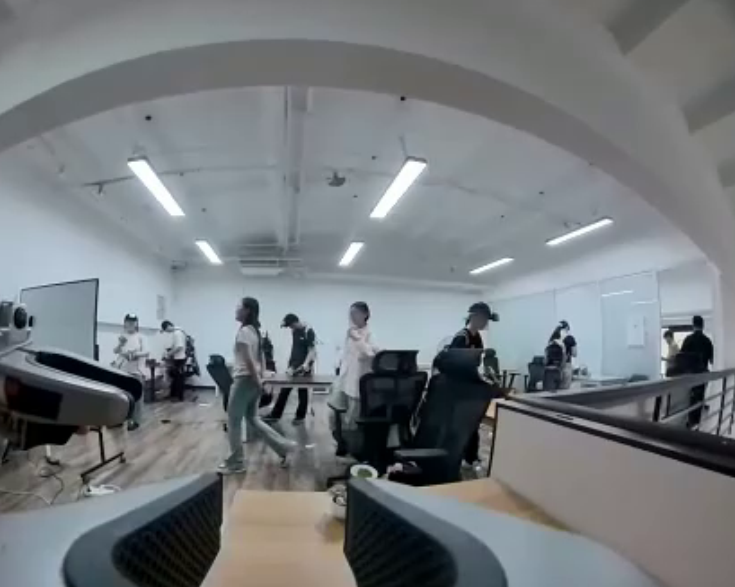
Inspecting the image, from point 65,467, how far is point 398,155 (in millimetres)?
5199

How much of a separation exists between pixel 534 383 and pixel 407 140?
4.862 meters

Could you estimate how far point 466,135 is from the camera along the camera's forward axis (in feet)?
11.034

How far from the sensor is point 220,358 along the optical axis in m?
3.148

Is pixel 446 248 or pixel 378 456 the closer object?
pixel 378 456

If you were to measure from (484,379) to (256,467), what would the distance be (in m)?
2.102

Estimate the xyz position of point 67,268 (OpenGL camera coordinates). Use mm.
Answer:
(-3729, 570, -2176)

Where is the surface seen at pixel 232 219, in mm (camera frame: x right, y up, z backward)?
(-2280, 1391, -4413)

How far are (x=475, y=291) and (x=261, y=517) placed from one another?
269.97 inches

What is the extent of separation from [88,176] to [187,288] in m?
3.013

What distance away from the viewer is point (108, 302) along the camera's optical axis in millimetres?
3065

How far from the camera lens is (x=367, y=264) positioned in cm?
606.6

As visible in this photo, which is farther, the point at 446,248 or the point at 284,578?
the point at 446,248

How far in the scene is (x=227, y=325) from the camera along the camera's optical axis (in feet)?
16.363

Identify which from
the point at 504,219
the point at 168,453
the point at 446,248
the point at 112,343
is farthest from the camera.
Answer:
the point at 446,248

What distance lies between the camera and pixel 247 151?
298.8cm

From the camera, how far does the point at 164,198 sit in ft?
8.374

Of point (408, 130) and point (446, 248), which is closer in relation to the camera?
point (408, 130)

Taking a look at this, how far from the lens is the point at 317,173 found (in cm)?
378.0

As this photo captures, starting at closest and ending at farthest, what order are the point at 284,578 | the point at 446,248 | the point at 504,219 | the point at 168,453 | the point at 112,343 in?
1. the point at 284,578
2. the point at 168,453
3. the point at 112,343
4. the point at 504,219
5. the point at 446,248

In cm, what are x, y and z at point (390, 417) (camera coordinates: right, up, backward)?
(19.4, -84.4, -179.5)

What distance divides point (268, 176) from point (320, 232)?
2.165 metres

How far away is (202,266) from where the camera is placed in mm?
5041
